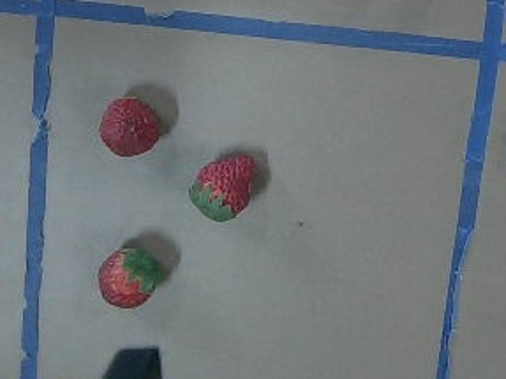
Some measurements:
Q1. What depth does the camera see the lowest strawberry seen at (133, 274) at?
A1. around 44.1 centimetres

Q2. How wide is the lowest strawberry seen at (133, 274), so I know how far to open the claw?
A2. around 3.1 centimetres

